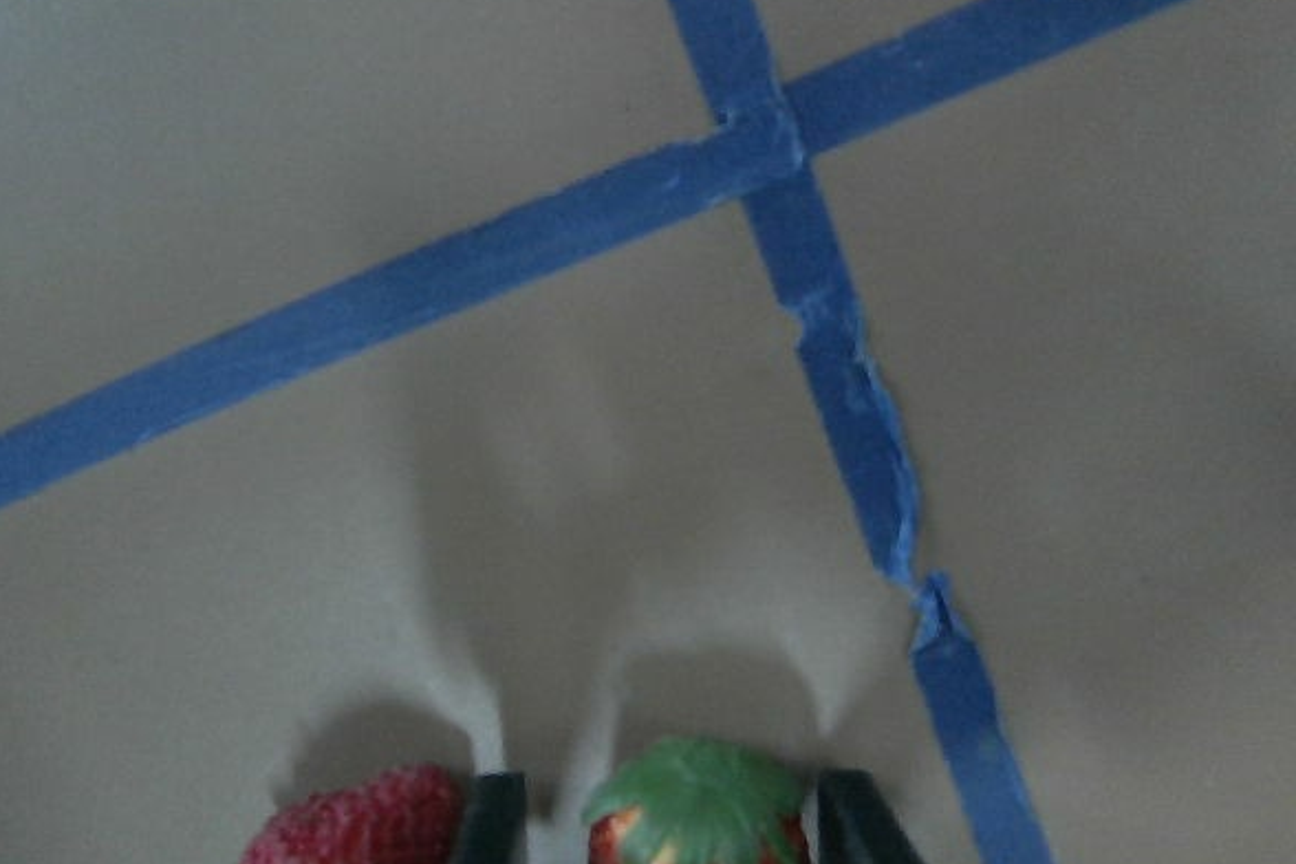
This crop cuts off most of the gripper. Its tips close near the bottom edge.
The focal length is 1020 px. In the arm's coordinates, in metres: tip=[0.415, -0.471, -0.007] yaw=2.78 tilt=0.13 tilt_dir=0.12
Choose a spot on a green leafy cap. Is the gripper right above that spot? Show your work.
Green leafy cap: at (715, 801)
Spot straight below the gripper: (671, 832)
Error right in the image ≈ 0.007 m
Error up in the image ≈ 0.016 m
Image right, in the arm's axes = (cos(yaw), sin(yaw)) = (cos(2.78), sin(2.78)) = (-0.935, 0.354)
Image up, in the arm's axes = (-sin(yaw), cos(yaw)) = (-0.354, -0.935)
Move = error right · image right + error up · image up = 0.007 · (-0.935, 0.354) + 0.016 · (-0.354, -0.935) = (-0.012, -0.012) m
Target = tip + move = (0.415, -0.471) + (-0.012, -0.012) = (0.403, -0.483) m
Length of the move = √((-0.012)² + (-0.012)²) = 0.017 m
Lined up (within 0.02 m)? 0.017 < 0.02, so yes
